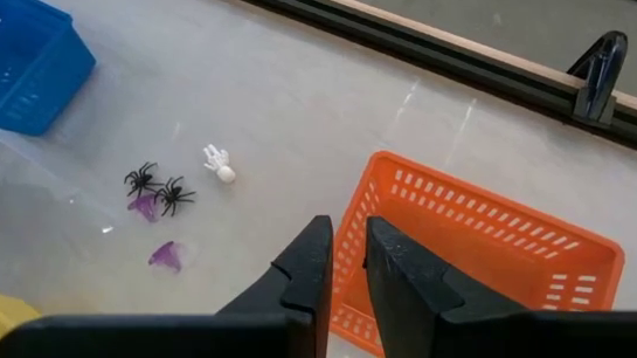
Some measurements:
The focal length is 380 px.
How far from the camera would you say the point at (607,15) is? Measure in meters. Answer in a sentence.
The distance from the camera to the point at (607,15) is 1.243 meters.
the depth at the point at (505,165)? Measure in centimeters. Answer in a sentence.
From where the picture was taken, the point at (505,165) is about 29.1 centimeters away.
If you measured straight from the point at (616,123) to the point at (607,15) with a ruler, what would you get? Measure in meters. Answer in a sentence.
The point at (616,123) and the point at (607,15) sit about 1.318 meters from each other.
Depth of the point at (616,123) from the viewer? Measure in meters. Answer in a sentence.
The distance from the camera to the point at (616,123) is 0.278 meters.
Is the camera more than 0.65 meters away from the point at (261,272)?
No.
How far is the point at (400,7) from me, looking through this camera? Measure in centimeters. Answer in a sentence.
The z-distance from the camera to the point at (400,7) is 132.3 centimeters.
